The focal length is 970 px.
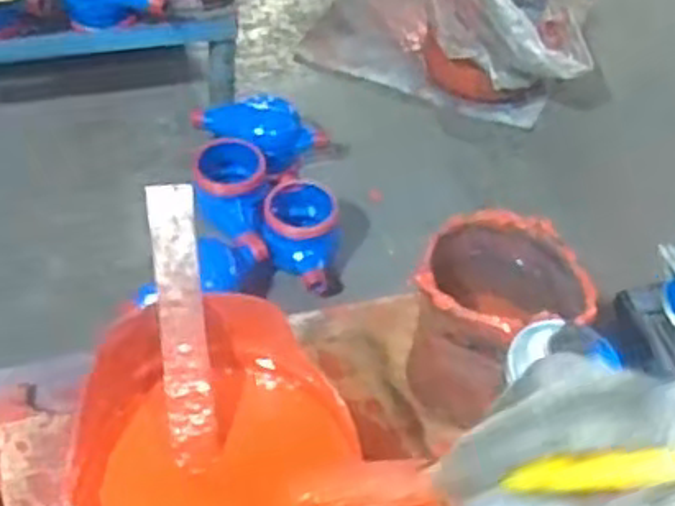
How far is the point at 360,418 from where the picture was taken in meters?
0.683

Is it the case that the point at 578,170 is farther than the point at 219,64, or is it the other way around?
the point at 578,170

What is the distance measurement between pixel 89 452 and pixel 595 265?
0.969 m

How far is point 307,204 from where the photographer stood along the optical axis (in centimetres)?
108.2

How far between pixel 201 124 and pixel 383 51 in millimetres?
308

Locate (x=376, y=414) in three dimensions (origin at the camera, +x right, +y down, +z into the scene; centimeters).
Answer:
(2.8, 11.4, 68.4)

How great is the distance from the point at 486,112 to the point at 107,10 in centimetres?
50.0

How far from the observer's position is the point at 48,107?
1.227 metres

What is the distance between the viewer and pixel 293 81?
4.373 feet

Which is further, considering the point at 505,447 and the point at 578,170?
the point at 578,170

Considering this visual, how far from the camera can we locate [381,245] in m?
1.159

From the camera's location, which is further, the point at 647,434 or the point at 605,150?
the point at 605,150

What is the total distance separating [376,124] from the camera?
4.245 ft

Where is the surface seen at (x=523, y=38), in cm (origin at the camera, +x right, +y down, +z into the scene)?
(21.6, -25.0, 112.9)

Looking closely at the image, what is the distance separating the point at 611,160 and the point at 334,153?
41.5 centimetres

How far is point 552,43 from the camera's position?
1234 mm

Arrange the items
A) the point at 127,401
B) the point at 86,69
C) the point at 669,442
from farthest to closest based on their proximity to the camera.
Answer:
the point at 86,69 > the point at 127,401 > the point at 669,442

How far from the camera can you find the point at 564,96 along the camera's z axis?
1.334 meters

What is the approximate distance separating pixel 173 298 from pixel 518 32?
705 mm

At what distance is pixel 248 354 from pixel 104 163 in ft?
2.257

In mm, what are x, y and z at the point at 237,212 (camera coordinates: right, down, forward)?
(-111, -45, 1095)

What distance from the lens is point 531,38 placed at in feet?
3.696

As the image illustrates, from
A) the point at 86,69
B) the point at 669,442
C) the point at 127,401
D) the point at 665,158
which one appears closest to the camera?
the point at 669,442
